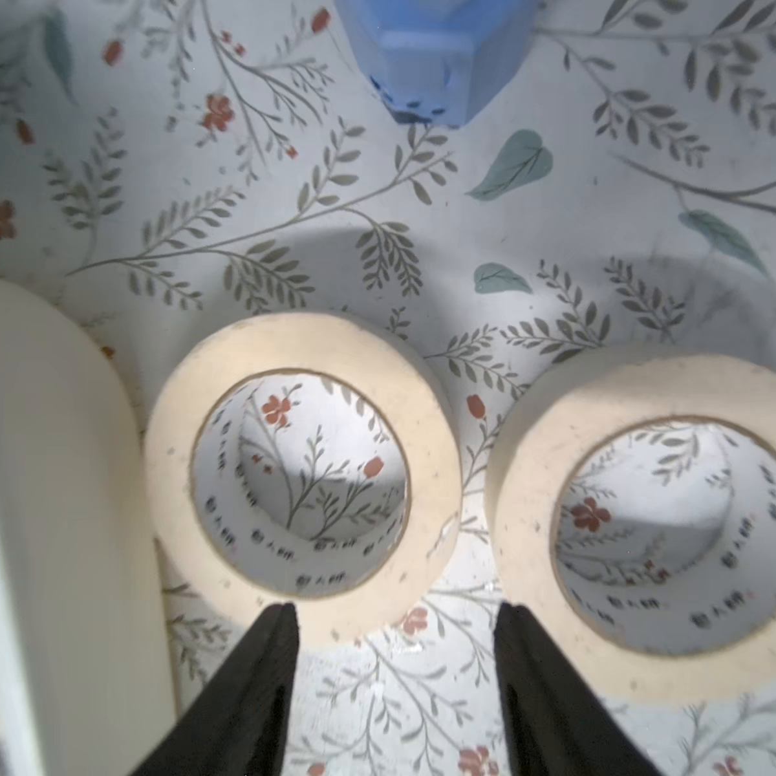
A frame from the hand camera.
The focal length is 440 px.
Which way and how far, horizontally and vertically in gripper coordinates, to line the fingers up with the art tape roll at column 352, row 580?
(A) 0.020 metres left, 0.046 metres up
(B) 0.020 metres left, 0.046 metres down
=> (B)
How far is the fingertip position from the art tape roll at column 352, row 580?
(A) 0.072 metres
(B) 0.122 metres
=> (A)
